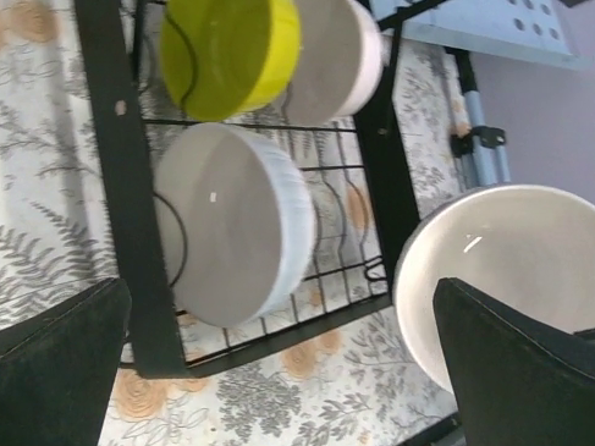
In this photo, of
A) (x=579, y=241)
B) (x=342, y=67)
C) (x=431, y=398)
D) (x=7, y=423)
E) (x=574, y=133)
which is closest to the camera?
(x=7, y=423)

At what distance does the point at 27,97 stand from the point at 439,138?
53.1 centimetres

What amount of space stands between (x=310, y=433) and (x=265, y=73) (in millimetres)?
287

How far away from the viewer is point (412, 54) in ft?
2.29

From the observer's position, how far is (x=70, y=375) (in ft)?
0.35

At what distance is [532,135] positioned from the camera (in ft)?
2.80

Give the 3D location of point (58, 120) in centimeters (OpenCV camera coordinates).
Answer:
(-14.9, -6.4, 32.3)

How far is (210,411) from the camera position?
1.195ft

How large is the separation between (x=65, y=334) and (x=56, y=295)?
220mm

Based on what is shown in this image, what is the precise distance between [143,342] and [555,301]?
226 millimetres

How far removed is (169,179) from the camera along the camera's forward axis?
0.34m

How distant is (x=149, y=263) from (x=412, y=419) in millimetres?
369

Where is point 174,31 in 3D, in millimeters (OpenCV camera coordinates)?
(-89, -139, 376)

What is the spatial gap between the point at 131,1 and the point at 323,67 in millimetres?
153

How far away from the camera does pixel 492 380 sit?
10.9cm

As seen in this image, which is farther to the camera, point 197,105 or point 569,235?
point 197,105

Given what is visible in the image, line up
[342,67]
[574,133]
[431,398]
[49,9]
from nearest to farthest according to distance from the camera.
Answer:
[49,9], [342,67], [431,398], [574,133]

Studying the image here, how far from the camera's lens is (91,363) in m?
0.12

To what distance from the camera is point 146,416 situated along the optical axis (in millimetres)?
329

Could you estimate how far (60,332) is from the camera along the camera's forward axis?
103 millimetres

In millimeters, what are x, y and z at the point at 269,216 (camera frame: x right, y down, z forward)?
(-15, -3, 277)

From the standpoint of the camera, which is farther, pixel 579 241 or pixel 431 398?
pixel 431 398

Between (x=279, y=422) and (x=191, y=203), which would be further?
(x=279, y=422)
